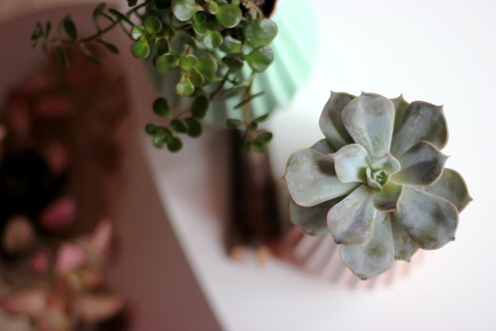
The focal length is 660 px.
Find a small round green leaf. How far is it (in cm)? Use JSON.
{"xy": [260, 33], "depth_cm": 33.0}
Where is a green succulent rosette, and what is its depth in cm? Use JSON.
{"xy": [376, 181], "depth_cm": 31.8}
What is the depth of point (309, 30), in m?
0.42
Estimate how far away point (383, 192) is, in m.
0.32
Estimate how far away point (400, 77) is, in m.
0.42
